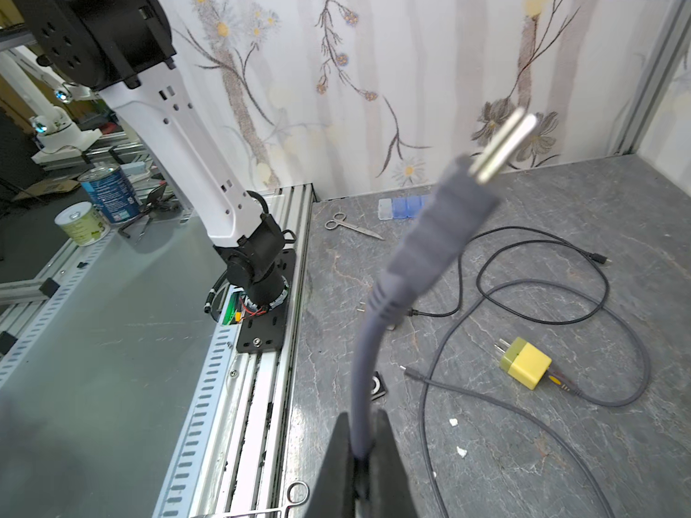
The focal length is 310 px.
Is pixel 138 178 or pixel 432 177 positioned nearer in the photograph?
pixel 432 177

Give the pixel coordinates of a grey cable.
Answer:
[368,353]

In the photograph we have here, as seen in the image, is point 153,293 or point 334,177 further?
point 334,177

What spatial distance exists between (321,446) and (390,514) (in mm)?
358

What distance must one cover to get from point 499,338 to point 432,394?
0.400ft

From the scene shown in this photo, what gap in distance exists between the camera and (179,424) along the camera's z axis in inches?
16.83

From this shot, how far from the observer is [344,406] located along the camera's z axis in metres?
0.404

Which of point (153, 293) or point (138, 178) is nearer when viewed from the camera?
point (153, 293)

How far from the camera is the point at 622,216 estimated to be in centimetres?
52.7

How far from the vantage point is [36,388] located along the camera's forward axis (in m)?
0.513

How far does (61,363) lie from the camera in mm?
537

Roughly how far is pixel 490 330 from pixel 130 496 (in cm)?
49.3

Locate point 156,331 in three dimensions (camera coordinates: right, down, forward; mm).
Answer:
(-321, 115, 547)

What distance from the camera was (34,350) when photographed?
567 mm

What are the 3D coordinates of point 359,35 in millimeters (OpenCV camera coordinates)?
(27, -370, 552)

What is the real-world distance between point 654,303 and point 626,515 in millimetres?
267

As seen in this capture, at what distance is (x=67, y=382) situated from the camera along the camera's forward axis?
1.670 ft

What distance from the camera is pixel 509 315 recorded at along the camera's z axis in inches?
17.51
